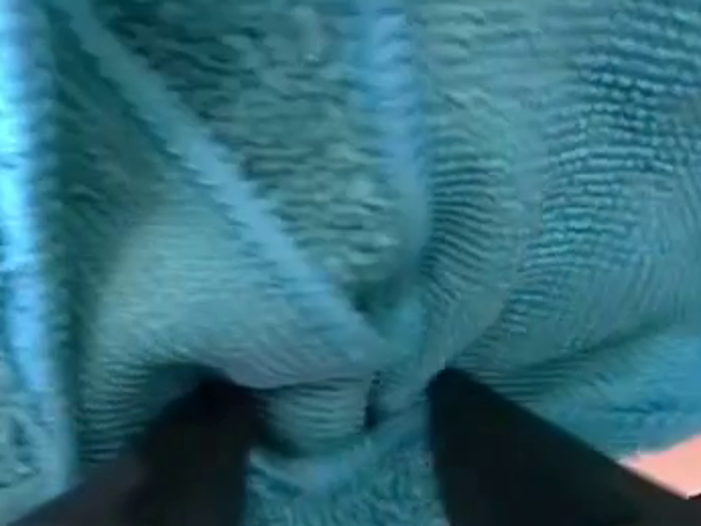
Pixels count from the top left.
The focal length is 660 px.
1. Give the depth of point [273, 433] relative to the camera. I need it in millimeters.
93 millimeters.
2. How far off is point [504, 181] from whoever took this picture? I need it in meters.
0.085 meters.
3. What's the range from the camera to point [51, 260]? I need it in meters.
0.075 meters.
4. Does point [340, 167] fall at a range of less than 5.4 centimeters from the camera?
No.
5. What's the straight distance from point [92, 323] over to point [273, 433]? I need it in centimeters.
3.0 centimeters.
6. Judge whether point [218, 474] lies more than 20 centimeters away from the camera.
No.
